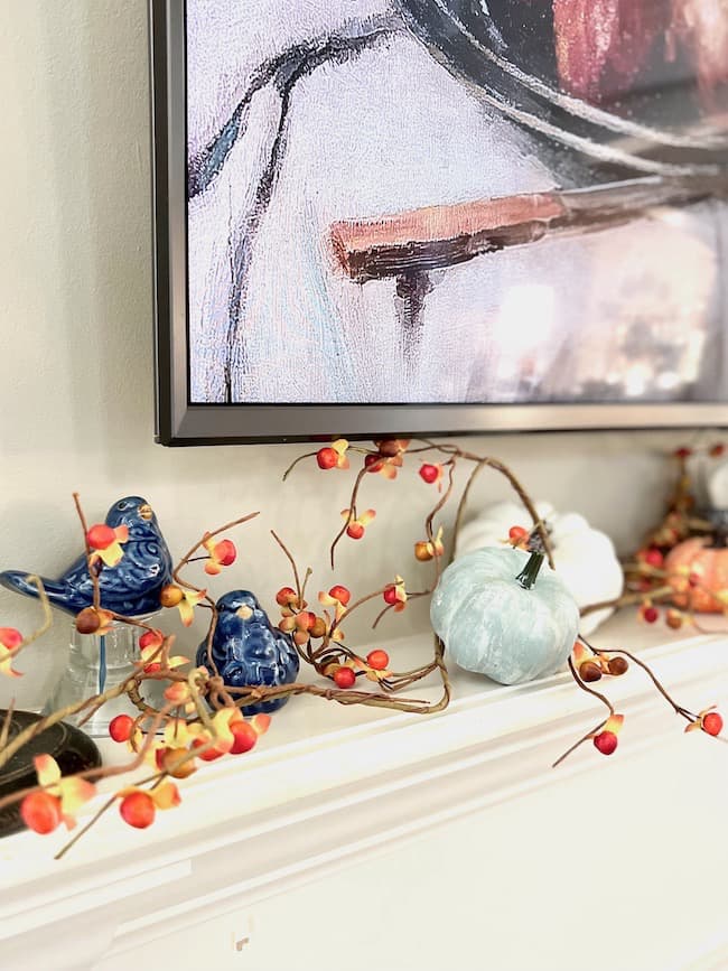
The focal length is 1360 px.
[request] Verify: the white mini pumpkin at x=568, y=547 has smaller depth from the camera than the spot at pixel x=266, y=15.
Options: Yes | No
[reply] No
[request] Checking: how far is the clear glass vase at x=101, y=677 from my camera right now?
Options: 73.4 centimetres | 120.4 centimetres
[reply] 73.4 centimetres
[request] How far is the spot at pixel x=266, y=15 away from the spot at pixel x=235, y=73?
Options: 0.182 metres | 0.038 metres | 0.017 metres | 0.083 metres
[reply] 0.038 metres
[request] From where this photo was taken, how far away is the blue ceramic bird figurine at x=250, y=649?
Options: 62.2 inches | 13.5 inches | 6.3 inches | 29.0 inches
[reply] 29.0 inches
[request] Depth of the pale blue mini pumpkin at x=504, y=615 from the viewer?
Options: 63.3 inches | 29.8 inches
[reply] 29.8 inches
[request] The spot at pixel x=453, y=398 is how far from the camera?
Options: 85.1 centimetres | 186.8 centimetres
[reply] 85.1 centimetres
